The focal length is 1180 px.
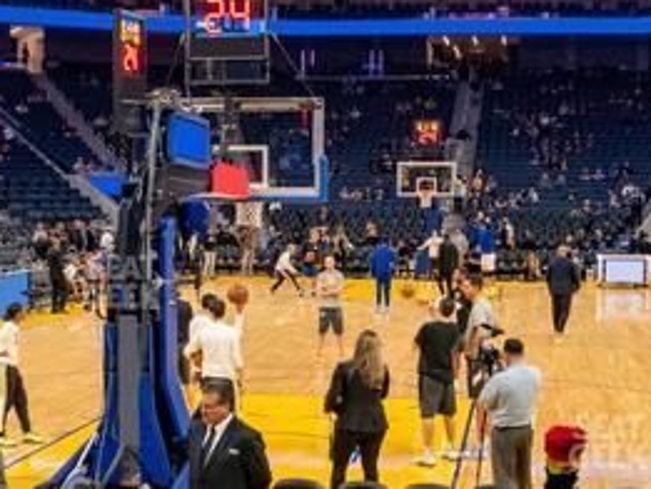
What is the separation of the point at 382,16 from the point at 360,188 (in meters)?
7.17

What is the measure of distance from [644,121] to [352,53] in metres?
11.8

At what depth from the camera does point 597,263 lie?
1313 inches

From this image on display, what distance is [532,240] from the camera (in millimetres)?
35266

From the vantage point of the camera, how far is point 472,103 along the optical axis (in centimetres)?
4394

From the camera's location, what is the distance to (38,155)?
39.8 meters

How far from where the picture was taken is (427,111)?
43765 millimetres

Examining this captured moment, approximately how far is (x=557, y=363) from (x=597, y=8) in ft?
89.3

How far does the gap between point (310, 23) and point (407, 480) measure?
3260 centimetres

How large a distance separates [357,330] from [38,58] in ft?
87.2

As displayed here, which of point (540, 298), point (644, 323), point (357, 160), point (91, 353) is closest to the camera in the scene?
point (91, 353)

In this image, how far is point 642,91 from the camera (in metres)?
43.0

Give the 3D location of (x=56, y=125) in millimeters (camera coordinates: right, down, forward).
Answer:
(-9443, -4119, 42136)

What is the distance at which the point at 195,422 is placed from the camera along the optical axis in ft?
26.0

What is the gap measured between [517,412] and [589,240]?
27436mm

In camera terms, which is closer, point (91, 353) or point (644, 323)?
point (91, 353)

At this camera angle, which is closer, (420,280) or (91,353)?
(91,353)

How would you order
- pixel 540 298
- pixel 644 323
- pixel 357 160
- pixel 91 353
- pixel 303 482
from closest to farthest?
pixel 303 482 < pixel 91 353 < pixel 644 323 < pixel 540 298 < pixel 357 160

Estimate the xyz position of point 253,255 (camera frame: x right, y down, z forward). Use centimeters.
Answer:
(-207, 35, 3410)

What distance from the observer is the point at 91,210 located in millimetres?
37823

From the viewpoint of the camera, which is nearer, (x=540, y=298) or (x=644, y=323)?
(x=644, y=323)

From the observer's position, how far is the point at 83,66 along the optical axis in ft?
150

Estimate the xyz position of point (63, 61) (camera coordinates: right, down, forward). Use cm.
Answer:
(-988, -689, 4555)
